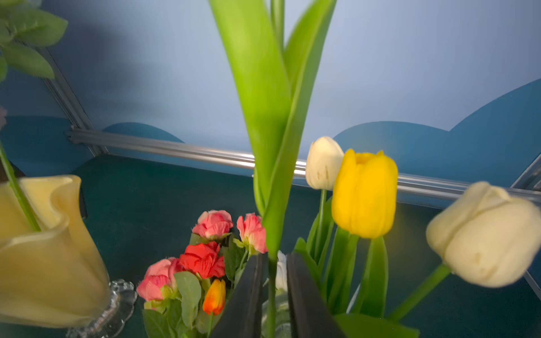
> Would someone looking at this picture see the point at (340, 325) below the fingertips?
Yes
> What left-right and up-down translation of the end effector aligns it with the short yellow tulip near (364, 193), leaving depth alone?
48 mm to the right, 29 mm up
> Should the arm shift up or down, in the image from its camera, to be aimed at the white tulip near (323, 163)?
Up
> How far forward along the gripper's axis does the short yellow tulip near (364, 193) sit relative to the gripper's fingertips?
18 mm
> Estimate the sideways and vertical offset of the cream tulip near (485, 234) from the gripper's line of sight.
99 mm to the right, 19 mm up
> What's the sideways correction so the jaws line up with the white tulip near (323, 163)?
45 mm to the right
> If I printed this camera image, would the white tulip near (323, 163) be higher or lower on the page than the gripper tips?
Higher
